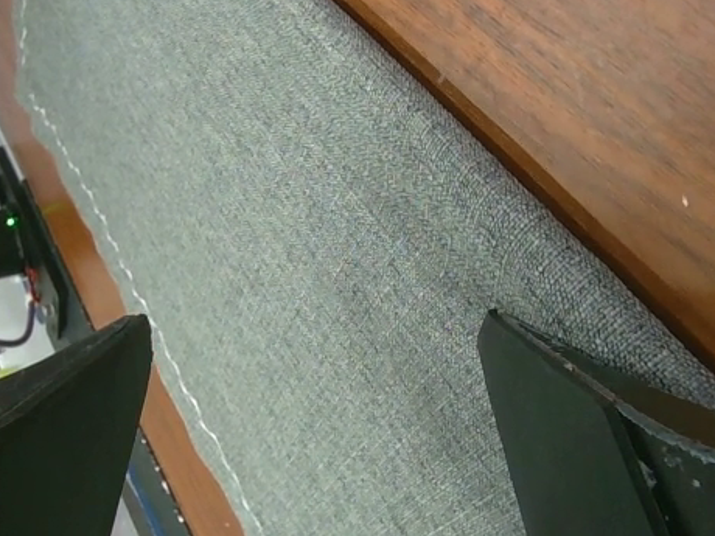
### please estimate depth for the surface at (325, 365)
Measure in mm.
~218 millimetres

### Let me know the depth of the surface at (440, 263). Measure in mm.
~162 millimetres

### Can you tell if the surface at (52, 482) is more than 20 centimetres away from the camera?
no

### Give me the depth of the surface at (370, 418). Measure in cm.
~20.4 centimetres

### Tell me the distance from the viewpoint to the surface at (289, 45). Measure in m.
~0.188 metres

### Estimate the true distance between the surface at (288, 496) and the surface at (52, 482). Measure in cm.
~18.7 centimetres

